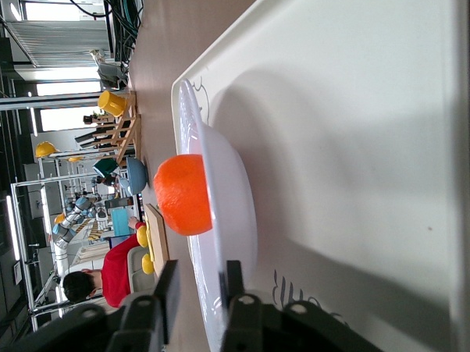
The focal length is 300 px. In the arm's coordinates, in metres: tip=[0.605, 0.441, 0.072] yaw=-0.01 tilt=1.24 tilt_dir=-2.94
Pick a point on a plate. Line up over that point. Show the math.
Plate: pixel (231, 240)
Spot straight below the gripper: (306, 250)
Gap right in the image ≈ -0.008 m
Gap up in the image ≈ 0.013 m
Image right, in the arm's axes = (cos(yaw), sin(yaw)) = (cos(-0.01), sin(-0.01)) = (1.000, -0.010)
Image up, in the arm's axes = (-sin(yaw), cos(yaw)) = (0.010, 1.000)
Move = gap right * image right + gap up * image up = -0.008 * (1.000, -0.010) + 0.013 * (0.010, 1.000) = (-0.008, 0.013) m
Target = tip + move = (0.605, 0.441) + (-0.008, 0.013) = (0.597, 0.454) m
Distance to move = sqrt((-0.008)^2 + 0.013^2) = 0.015 m
Already lined up (within 0.02 m)? 0.015 < 0.02, so yes
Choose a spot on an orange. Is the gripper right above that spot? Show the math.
Orange: pixel (179, 178)
Spot straight below the gripper: (306, 250)
Gap right in the image ≈ -0.077 m
Gap up in the image ≈ 0.028 m
Image right, in the arm's axes = (cos(yaw), sin(yaw)) = (cos(-0.01), sin(-0.01)) = (1.000, -0.010)
Image up, in the arm's axes = (-sin(yaw), cos(yaw)) = (0.010, 1.000)
Move = gap right * image right + gap up * image up = -0.077 * (1.000, -0.010) + 0.028 * (0.010, 1.000) = (-0.077, 0.029) m
Target = tip + move = (0.605, 0.441) + (-0.077, 0.029) = (0.528, 0.470) m
Distance to move = sqrt((-0.077)^2 + 0.029^2) = 0.082 m
Lined up (within 0.02 m)? 0.082 >= 0.02, so no
